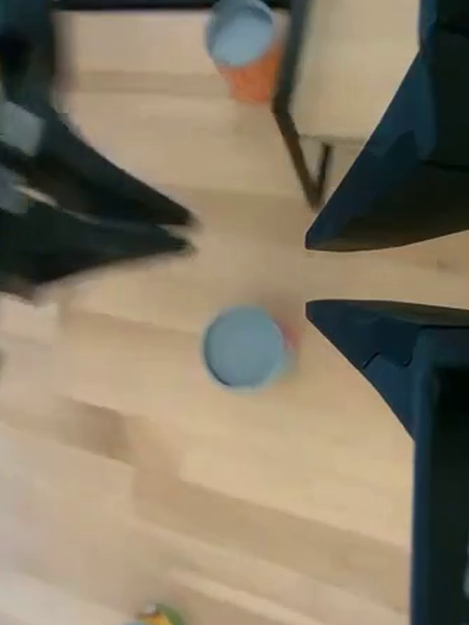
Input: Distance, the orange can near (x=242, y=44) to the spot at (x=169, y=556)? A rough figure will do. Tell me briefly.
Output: They're about 47 cm apart.
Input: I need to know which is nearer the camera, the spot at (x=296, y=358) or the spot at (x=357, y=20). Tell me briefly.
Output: That would be the spot at (x=357, y=20).
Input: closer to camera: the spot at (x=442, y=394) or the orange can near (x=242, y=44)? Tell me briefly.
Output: The spot at (x=442, y=394) is the nearer one.
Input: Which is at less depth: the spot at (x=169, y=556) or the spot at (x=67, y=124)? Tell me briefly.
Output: Going with the spot at (x=67, y=124).
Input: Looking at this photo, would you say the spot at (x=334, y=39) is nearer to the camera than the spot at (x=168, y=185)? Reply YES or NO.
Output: YES
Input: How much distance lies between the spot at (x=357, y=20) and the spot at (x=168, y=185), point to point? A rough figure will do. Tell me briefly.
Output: That's roughly 24 cm.
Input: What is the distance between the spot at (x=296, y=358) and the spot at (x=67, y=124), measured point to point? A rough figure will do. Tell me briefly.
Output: 28 cm or so.
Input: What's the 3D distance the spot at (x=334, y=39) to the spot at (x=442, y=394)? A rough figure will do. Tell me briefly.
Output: Just about 30 cm.
